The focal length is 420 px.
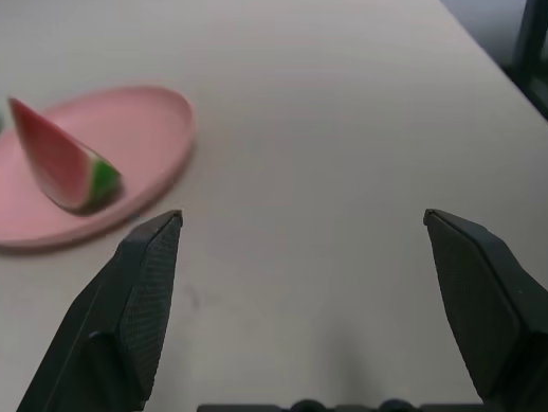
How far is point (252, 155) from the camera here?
1.074 ft

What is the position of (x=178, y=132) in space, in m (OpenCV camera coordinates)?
(-0.082, -0.063, 0.356)

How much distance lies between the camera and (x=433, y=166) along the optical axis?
0.293 meters

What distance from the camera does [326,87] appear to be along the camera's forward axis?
1.254 feet

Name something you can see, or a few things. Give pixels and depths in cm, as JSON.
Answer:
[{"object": "pink plate", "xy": [160, 131], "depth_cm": 36.3}, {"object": "watermelon wedge", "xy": [58, 158], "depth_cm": 28.2}]

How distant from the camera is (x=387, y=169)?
0.975 ft

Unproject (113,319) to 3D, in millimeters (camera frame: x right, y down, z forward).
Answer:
(-31, 22, 81)

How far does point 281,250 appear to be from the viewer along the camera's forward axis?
26.0 centimetres

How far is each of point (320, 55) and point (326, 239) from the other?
0.241m

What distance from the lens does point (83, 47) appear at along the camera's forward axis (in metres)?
0.517

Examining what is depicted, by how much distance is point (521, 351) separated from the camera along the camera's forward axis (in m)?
0.080

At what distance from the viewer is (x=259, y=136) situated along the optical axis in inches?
13.55

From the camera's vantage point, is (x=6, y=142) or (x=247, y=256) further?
(x=6, y=142)

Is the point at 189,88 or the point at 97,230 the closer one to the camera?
the point at 97,230

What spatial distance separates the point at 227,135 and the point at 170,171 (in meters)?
0.066

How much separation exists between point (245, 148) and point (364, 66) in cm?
15.5

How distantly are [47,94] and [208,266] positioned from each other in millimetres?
322

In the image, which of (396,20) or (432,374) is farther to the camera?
(396,20)
